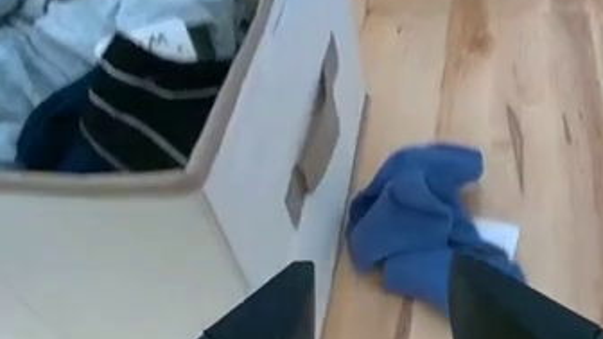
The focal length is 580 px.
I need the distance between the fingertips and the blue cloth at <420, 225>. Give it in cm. Estimated at 29.9 cm.
